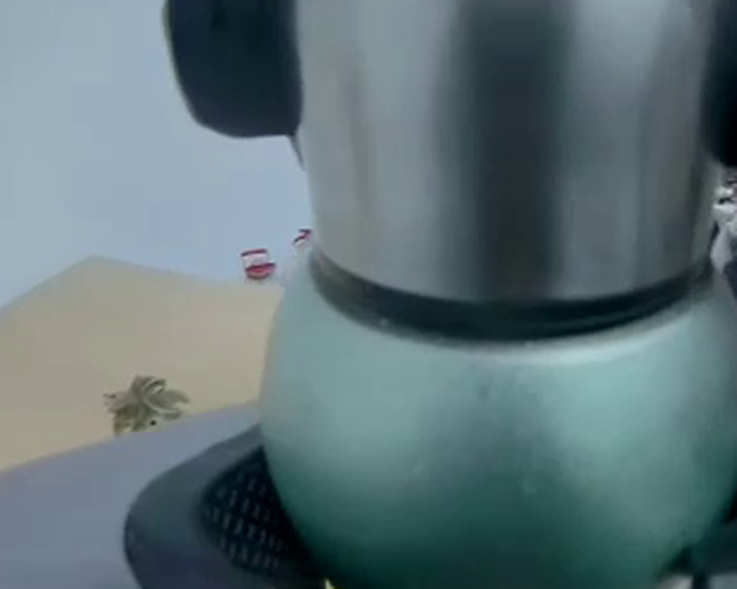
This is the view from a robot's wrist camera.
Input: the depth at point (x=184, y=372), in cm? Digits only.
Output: 59
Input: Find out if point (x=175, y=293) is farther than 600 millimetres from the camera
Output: yes
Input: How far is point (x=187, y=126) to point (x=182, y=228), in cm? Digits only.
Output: 36
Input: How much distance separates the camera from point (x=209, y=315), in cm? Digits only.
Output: 73
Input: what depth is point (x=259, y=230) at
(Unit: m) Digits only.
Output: 1.87
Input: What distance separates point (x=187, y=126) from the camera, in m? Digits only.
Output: 1.24
